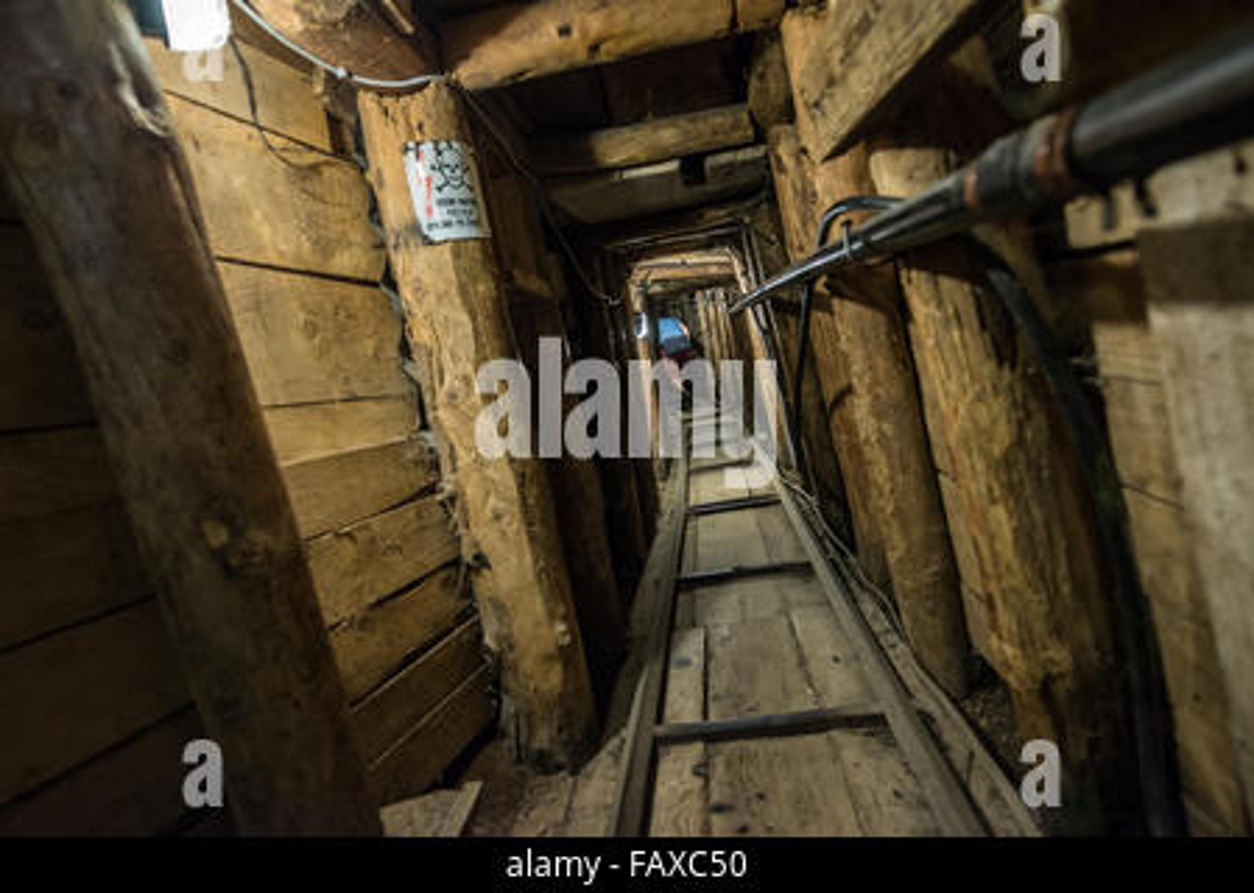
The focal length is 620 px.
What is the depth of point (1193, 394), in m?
0.899
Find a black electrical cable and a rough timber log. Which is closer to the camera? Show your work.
Black electrical cable: at (1112, 551), depth ~ 98.0 cm
Rough timber log: at (1012, 470), depth ~ 113.7 cm
Compare the depths: 98.0 < 113.7
Closer to the camera: black electrical cable
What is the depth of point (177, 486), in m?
0.932
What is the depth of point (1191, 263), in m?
0.867
